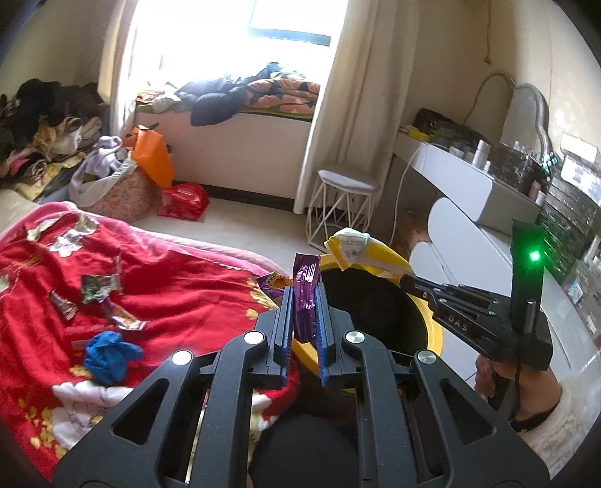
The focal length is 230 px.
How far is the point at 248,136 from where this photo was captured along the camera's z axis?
1.36 meters

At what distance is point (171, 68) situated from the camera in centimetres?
135.8

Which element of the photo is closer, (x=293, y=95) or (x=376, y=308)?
(x=376, y=308)

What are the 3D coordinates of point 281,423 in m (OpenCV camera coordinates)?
(-0.022, 0.214, 0.205)

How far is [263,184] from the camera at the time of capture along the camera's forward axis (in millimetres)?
1554

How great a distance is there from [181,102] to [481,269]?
71.74 inches

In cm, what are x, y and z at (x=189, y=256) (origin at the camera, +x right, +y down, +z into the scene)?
(-18.9, 2.9, 36.2)

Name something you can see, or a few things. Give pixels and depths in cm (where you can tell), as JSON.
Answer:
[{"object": "red blanket", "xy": [169, 285], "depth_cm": 32.1}, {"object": "yellow-rimmed black bin", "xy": [432, 323]}, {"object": "white wire stool", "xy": [346, 203]}, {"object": "purple snack wrapper", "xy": [306, 289], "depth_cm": 11.7}, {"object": "white dresser", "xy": [470, 188], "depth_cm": 55.6}]

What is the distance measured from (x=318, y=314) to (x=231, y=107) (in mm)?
1463

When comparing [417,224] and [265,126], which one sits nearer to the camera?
[417,224]

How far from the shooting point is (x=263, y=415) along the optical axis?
199mm

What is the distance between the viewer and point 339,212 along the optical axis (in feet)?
5.04

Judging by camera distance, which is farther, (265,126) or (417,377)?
(265,126)

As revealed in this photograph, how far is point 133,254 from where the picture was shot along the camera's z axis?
0.32 metres

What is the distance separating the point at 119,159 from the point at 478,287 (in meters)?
1.79

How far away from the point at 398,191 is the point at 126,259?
1491mm

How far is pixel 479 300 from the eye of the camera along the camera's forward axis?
0.18 metres

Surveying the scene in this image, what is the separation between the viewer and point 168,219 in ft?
4.29
